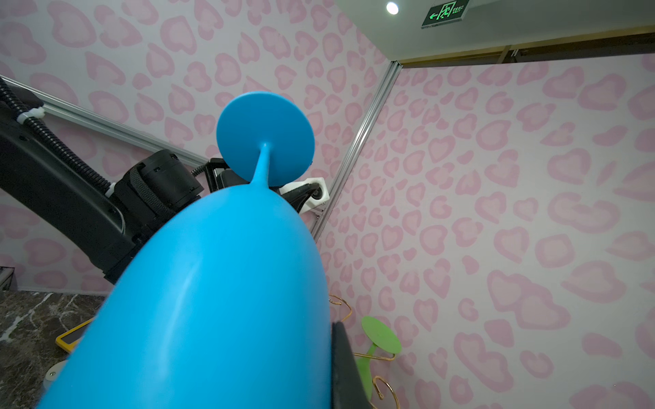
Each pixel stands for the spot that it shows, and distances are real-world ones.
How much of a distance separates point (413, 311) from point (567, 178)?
0.391m

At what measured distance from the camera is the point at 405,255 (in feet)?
2.002

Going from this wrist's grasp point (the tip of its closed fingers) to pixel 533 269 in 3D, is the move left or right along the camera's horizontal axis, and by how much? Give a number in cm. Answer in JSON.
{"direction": "right", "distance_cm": 38.0}

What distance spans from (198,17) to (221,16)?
53 mm

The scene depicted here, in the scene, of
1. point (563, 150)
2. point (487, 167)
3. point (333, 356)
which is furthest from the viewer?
point (487, 167)

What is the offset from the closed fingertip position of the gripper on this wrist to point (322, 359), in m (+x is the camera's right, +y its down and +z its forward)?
(-0.001, -0.010, -0.031)

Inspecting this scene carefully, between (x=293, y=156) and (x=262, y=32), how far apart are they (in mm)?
593

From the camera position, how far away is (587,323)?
35.3 cm

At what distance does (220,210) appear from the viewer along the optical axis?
0.254 feet

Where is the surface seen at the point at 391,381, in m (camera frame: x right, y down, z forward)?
(0.157, 0.391, 0.543)

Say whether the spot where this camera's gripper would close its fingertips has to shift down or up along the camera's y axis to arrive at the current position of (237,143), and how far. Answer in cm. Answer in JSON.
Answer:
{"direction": "up", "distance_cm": 9.4}

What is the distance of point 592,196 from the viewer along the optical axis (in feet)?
1.277

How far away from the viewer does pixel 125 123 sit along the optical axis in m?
0.545

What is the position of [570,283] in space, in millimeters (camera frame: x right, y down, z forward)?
(406, 121, 378)

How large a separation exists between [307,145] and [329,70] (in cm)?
64.7

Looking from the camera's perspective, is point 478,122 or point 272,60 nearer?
point 478,122

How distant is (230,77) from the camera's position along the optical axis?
61.3 cm

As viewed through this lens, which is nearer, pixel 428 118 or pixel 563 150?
pixel 563 150

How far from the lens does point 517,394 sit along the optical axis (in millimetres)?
385

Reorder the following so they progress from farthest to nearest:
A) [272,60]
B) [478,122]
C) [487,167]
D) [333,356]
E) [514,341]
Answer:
[272,60] > [478,122] > [487,167] > [514,341] > [333,356]

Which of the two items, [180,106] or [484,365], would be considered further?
[180,106]

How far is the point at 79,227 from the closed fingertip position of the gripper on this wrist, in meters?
0.299

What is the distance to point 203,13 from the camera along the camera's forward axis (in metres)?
0.543

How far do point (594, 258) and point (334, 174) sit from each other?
66.7cm

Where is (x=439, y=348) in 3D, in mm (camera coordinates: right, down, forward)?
(245, 286, 490)

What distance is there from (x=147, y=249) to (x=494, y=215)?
58.9cm

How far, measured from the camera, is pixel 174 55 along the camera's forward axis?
1.789 feet
